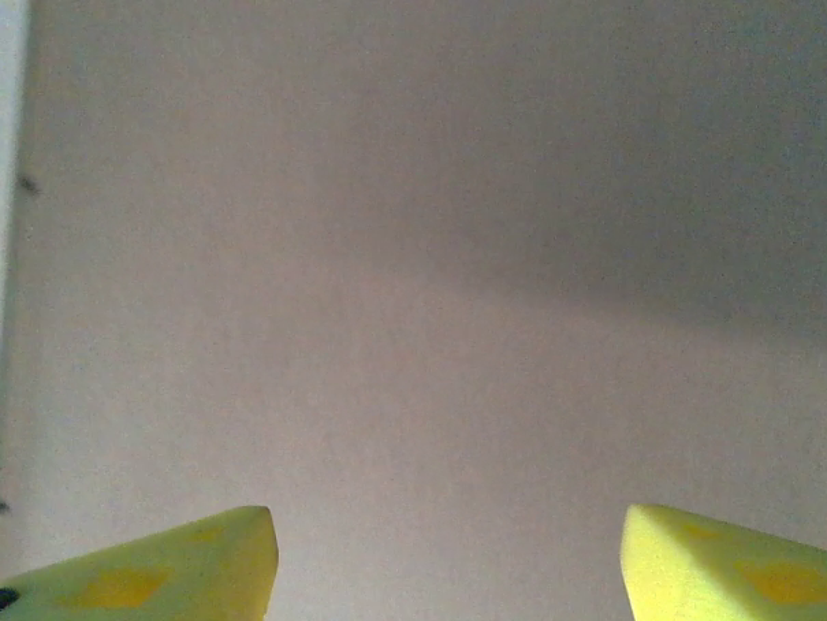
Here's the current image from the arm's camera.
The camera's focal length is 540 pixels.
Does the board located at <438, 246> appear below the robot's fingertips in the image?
No.
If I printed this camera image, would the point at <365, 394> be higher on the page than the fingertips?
Yes.
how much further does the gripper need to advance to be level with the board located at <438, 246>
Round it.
I'd say 12 cm.
